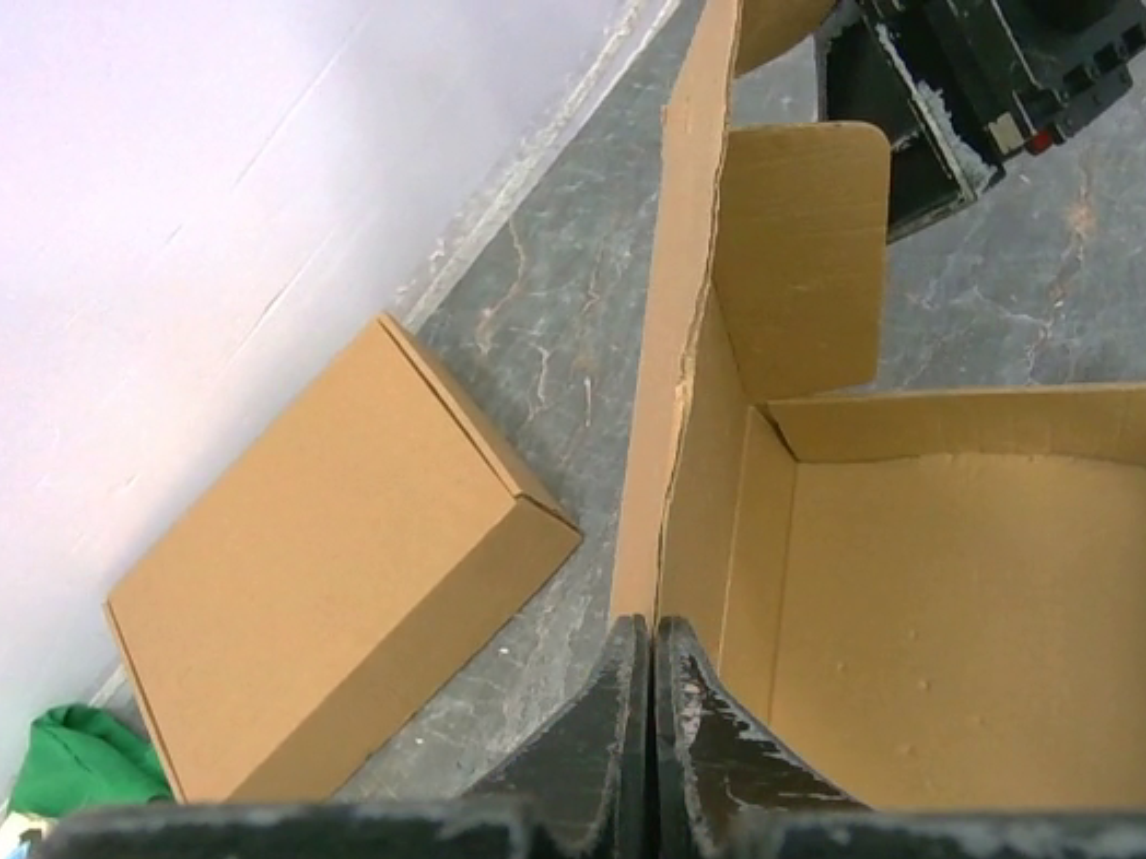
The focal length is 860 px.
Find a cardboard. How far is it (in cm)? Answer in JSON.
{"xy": [375, 536], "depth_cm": 46.6}
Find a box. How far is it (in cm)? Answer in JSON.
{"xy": [967, 591], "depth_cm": 37.8}
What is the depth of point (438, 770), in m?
0.476
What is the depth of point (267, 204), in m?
0.486
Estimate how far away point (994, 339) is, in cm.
42.5
